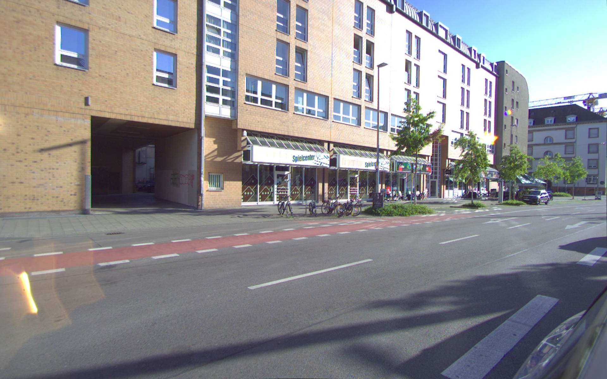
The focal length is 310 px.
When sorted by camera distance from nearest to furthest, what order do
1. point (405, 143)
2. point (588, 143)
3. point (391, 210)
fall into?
point (391, 210), point (405, 143), point (588, 143)

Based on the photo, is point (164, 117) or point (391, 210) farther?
point (391, 210)

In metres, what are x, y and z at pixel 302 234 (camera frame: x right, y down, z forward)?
(0.11, 1.51, 10.12)

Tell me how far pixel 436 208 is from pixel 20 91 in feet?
78.2

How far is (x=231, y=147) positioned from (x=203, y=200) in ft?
11.7

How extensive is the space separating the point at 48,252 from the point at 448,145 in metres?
38.3

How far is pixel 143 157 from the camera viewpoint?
117 ft

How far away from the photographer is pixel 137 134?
68.8 feet

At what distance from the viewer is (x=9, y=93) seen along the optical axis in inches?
486

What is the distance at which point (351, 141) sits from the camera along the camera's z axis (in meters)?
25.6

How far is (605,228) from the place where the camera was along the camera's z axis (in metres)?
11.9

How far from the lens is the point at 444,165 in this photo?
37289 mm

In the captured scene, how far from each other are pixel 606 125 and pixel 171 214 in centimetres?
8641

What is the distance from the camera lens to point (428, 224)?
42.9 feet

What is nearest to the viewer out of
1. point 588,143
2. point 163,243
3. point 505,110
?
point 163,243

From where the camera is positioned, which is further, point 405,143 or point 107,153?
point 107,153

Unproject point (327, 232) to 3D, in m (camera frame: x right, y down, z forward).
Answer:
(0.96, 1.51, 10.63)

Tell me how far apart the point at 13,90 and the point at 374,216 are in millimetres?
17021

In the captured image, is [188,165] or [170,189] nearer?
[188,165]

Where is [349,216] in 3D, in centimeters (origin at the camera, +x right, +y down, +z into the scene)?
(269, 156, 1672)

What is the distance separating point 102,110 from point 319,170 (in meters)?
14.6

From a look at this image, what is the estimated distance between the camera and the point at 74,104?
44.9 ft

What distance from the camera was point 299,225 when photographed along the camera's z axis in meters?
12.6
